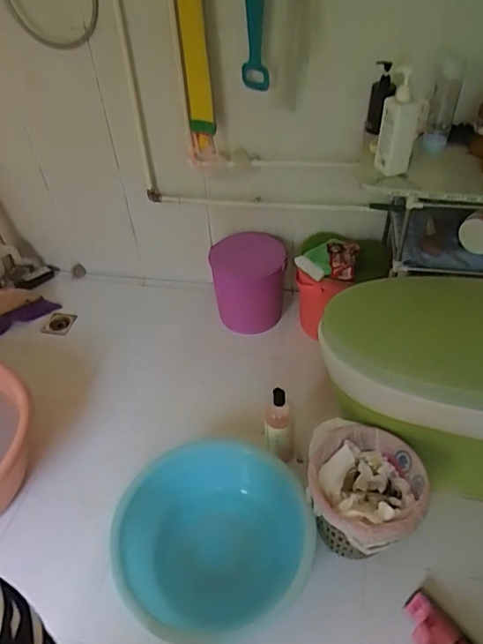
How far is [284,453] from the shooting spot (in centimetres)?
133.9

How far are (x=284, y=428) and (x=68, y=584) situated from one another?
2.432 ft

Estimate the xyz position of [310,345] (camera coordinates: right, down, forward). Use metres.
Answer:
(0.232, 0.078, 1.646)

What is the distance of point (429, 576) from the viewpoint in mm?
1142

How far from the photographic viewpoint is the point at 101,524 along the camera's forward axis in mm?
1488

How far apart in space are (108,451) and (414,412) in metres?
1.09

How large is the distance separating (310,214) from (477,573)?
3.626 feet

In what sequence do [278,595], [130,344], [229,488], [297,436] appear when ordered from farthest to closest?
[130,344] > [297,436] > [229,488] > [278,595]

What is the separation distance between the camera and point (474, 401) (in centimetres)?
100.3

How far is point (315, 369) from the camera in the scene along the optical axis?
5.184 feet

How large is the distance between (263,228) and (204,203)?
9.03 inches

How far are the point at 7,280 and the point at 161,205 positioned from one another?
2.402 ft

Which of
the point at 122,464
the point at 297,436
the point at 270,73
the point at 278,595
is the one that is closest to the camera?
the point at 278,595

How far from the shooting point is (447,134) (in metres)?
1.22

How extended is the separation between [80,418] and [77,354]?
0.24 metres

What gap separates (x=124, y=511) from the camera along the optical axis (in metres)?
1.20

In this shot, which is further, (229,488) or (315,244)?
(315,244)

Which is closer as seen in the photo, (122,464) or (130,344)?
(122,464)

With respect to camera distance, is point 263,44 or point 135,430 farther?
point 135,430

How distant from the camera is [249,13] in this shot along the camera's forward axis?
1.26 m

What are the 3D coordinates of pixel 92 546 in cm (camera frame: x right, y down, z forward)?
(-43.6, 65.9, 144.2)

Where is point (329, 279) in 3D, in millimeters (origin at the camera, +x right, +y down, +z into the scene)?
(267, -130, 1496)

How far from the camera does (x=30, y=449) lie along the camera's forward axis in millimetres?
1670
